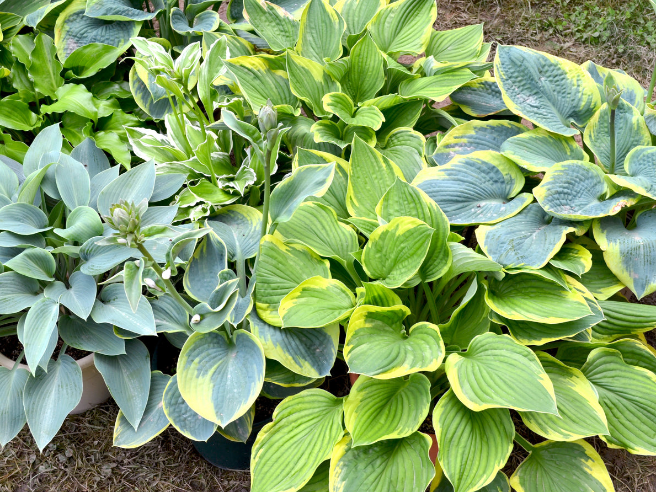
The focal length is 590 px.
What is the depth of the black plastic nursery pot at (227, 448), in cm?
163.8
